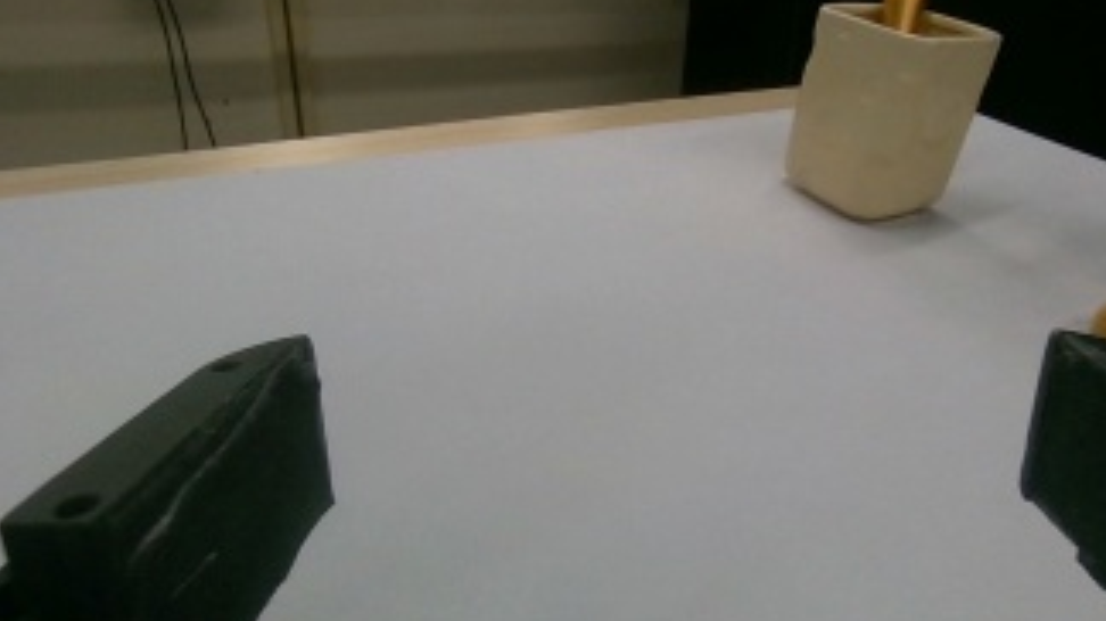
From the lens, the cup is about 40.3 centimetres away.
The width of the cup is 9.7 centimetres.
